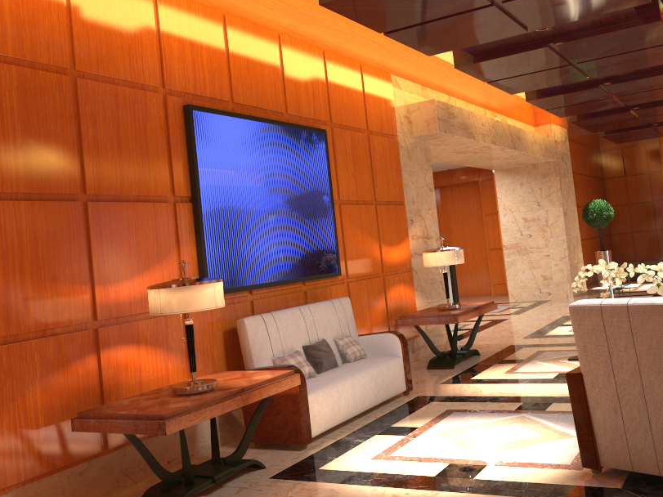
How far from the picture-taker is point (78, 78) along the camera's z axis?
4629mm

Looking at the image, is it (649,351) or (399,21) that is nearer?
(649,351)

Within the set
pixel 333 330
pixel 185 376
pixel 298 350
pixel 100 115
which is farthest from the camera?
pixel 333 330

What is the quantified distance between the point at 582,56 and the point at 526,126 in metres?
5.94

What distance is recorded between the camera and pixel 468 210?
1703 cm

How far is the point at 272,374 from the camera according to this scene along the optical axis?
481 cm

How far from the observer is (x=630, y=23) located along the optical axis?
7.05m

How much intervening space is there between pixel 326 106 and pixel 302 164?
35.6 inches

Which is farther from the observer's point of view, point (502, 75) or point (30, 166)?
point (502, 75)

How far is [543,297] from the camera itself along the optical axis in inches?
573

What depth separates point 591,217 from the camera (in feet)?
52.3

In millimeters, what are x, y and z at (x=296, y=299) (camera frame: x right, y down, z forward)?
(-313, 454, 6520)

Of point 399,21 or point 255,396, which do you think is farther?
point 399,21

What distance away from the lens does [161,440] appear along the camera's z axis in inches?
199

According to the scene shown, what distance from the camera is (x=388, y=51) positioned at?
28.8 feet

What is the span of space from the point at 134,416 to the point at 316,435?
1698 mm

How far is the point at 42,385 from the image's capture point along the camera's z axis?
424 cm

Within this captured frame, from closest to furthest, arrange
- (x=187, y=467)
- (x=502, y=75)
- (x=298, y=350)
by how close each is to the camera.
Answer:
(x=187, y=467)
(x=298, y=350)
(x=502, y=75)

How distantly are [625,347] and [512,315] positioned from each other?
346 inches

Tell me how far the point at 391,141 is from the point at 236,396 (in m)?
4.87

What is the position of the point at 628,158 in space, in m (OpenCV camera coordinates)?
(8.33, -2.51, 20.00)

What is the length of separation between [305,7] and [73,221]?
147 inches

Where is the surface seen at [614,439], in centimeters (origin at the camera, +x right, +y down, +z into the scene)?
(150, 101, 384)
